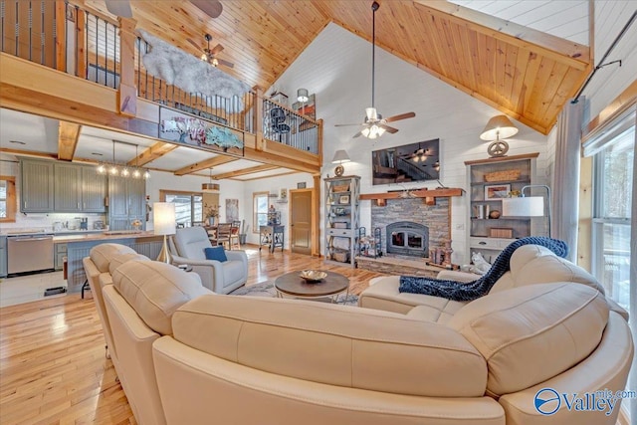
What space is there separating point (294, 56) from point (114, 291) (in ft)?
22.8

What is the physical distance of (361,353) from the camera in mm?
606

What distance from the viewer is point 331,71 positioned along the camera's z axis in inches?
237

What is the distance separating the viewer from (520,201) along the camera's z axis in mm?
2354

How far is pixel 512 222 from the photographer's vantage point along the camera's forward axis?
3766mm

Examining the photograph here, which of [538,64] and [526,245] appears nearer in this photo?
[526,245]

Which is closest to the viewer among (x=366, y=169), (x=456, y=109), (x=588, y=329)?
(x=588, y=329)

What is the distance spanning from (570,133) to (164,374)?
3479 millimetres

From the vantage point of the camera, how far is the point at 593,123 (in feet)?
6.33

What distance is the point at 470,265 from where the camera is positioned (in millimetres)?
3803

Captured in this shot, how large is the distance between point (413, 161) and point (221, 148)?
3.60 meters

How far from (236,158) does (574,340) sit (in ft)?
15.3

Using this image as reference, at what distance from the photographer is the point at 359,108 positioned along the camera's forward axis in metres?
5.63

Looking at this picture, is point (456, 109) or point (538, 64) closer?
point (538, 64)

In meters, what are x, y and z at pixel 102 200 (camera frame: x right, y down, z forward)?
(-5.21, -0.29, 5.73)

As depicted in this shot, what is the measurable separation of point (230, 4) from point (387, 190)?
4.86m

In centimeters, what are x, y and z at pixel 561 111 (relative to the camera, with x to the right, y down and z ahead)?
(255, -106, 250)

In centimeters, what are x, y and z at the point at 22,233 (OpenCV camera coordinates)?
(-569, 40, 457)

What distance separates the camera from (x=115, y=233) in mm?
4242

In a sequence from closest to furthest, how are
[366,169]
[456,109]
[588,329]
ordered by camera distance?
[588,329], [456,109], [366,169]

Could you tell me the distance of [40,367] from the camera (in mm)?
1919

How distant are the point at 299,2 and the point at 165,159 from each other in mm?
4539

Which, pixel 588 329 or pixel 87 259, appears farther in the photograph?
pixel 87 259
